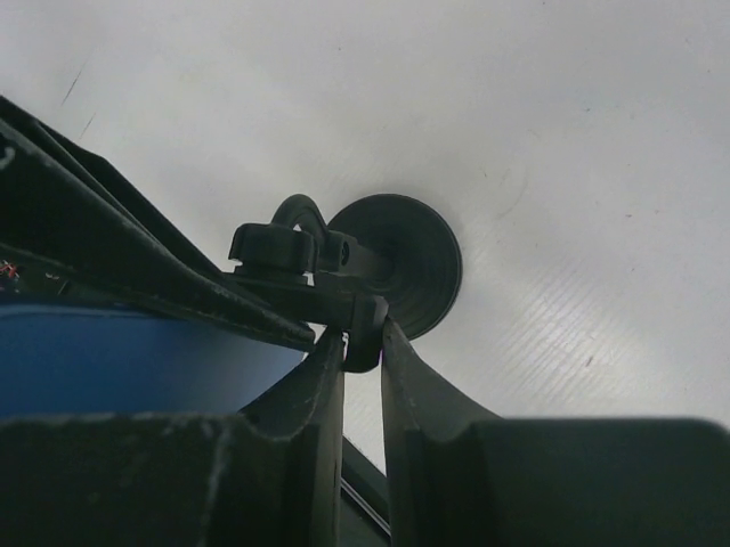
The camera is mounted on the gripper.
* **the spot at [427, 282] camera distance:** 12.7 in.
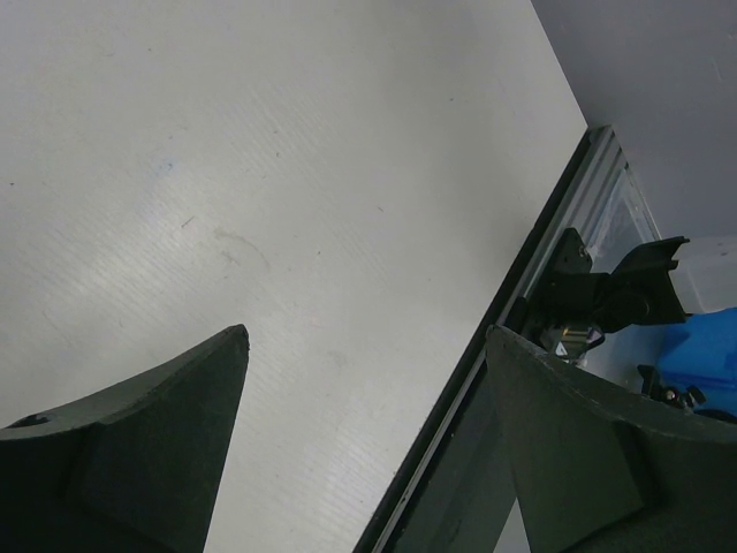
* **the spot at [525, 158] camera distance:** 20.8 in.
